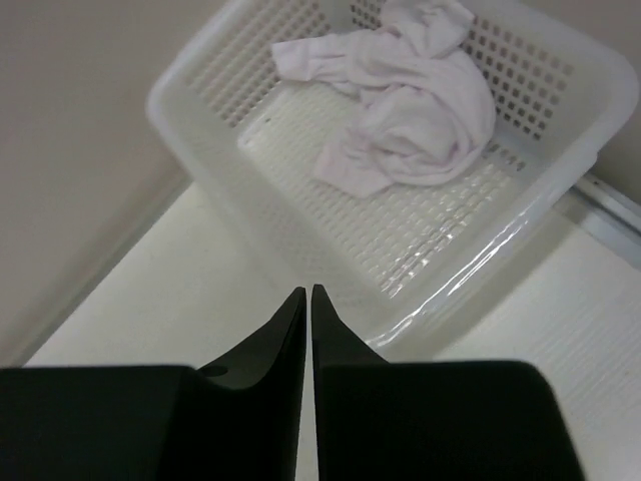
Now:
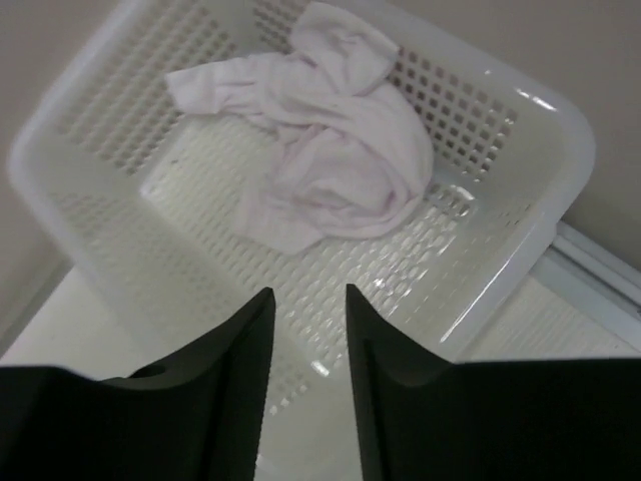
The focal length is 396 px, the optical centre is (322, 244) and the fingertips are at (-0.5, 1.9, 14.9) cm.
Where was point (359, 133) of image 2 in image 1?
[432, 88]
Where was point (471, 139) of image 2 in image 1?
[530, 99]
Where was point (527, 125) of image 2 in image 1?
[580, 76]
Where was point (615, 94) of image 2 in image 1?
out of view
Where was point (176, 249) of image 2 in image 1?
[264, 187]
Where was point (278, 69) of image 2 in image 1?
[367, 41]
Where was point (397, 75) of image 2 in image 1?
[469, 43]
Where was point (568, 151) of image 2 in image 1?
[615, 96]
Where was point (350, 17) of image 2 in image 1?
out of view
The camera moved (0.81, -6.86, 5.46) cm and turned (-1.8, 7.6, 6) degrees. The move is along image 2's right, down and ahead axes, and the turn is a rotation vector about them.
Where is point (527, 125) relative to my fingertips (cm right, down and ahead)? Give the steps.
Match in image 1: (580, 76)
Lens distortion: small
With the camera's turn undone = (580, 76) rotated by (1.8, -7.6, -6) degrees = (496, 51)
Parallax in y = 51 - 125 = -74 px
Pixels from centre = 51 - 244 = -193 px
Depth = (focal length * move down - pixels from centre * move ahead) / parallax = (396 * (-6.86) - (-193) * 5.46) / (-74) = (-2716.56 - (-1053.78)) / (-74) = -1662.78 / (-74) = 22.5 cm
Right of the camera ~ 11.8 cm
Down from the camera ~ -6.8 cm
Offset = (right, down, depth) - fingertips = (11.8, -6.8, 22.5) - (-0.5, 1.9, 14.9) = (12.3, -8.7, 7.6) cm
Between the fingers? no
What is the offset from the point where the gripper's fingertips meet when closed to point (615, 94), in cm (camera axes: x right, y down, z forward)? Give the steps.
Match in image 1: out of view, so can't triangulate
Depth by eye ~ 19.2 cm
Right of the camera ~ 14.5 cm
Down from the camera ~ -7.4 cm
Offset = (right, down, depth) - fingertips = (14.5, -7.4, 19.2) - (-0.5, 1.9, 14.9) = (15.0, -9.3, 4.3) cm
Between the fingers? no
